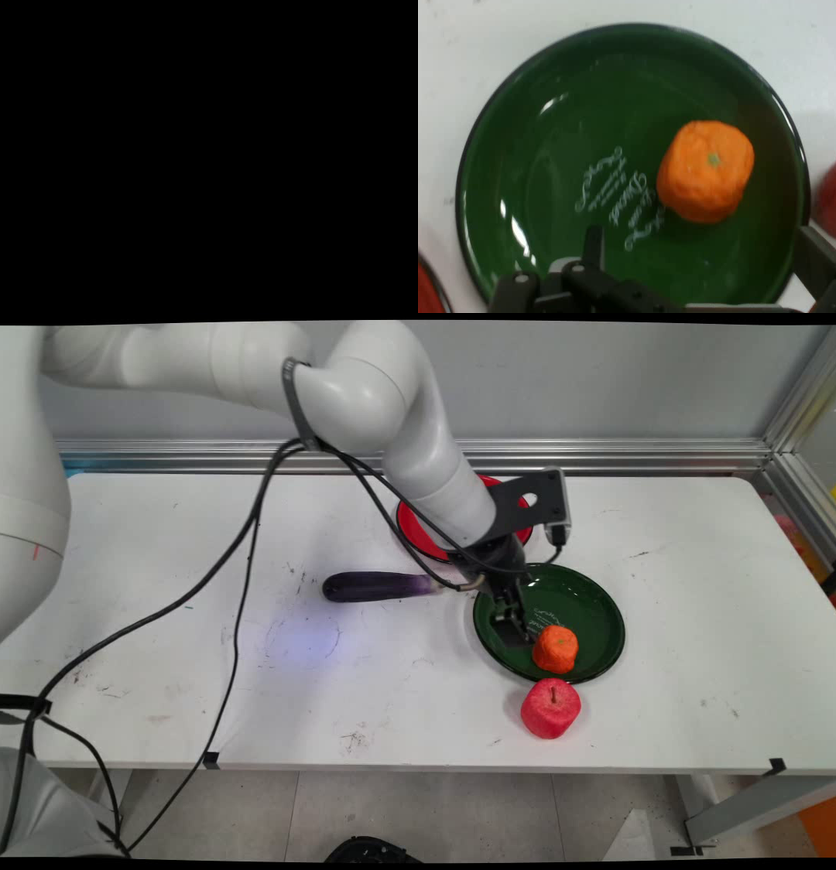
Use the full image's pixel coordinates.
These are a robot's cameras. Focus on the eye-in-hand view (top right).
From where the picture was taken, the green plate at (x=540, y=133) is about 12.3 inches away.
From where the picture was taken, the orange fruit at (x=707, y=171) is about 9.7 inches away.
From where the picture was taken, point (x=472, y=36) is about 13.8 inches away.
From where the picture was taken, point (x=739, y=276) is about 10.6 inches away.
From where the picture was taken, point (x=552, y=110) is about 12.3 inches away.
From where the picture was taken, point (x=461, y=78) is about 13.4 inches away.
